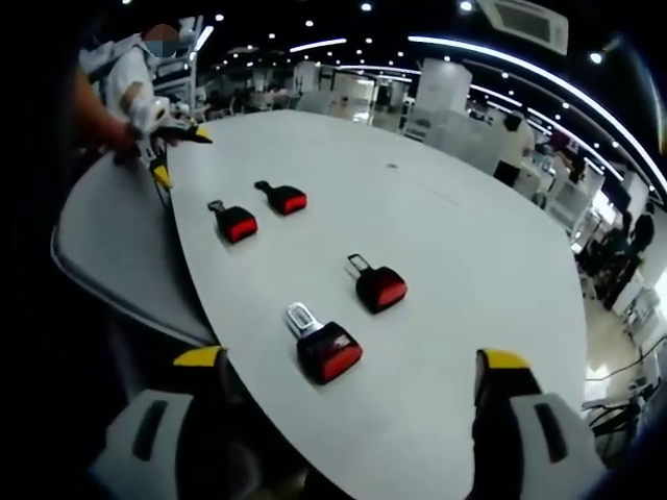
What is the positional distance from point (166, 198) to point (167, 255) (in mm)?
228

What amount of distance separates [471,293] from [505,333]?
8.6 centimetres

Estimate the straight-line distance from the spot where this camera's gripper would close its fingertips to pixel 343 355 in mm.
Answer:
65

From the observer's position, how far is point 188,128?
31.4cm

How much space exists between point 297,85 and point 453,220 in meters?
5.283

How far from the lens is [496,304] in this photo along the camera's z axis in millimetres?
274

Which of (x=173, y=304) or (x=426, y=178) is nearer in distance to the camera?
(x=173, y=304)

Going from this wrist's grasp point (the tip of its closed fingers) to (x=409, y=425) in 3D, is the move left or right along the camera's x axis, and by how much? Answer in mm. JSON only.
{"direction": "right", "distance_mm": 60}

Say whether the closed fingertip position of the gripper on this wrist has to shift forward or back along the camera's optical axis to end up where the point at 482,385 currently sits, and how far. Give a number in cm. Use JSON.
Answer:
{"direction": "back", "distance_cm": 6.1}

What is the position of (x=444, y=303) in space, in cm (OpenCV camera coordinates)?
(14.0, 6.6, 26.9)

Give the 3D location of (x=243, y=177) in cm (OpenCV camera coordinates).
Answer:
(-24.1, -19.2, 48.4)

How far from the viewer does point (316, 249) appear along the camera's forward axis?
32.0cm

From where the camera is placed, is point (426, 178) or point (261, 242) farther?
point (426, 178)

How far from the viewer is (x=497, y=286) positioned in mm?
303

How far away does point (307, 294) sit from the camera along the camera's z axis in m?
0.260

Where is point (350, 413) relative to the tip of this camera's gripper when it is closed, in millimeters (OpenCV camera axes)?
(5, 82, 38)

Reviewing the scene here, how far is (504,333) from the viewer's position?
23.5 cm

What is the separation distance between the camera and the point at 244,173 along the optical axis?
50.3 centimetres

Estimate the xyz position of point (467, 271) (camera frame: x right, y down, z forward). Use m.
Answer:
(0.211, 0.027, 0.323)

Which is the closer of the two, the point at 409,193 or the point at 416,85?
the point at 409,193

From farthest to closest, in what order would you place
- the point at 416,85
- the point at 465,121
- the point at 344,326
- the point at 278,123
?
the point at 416,85 > the point at 278,123 > the point at 465,121 > the point at 344,326

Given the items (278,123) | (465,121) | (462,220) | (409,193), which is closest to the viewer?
(462,220)

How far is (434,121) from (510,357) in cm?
135.7

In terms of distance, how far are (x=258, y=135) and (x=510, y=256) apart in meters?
1.018

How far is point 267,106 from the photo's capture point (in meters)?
3.800

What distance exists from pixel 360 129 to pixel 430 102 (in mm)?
3985

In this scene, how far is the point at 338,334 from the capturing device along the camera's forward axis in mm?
195
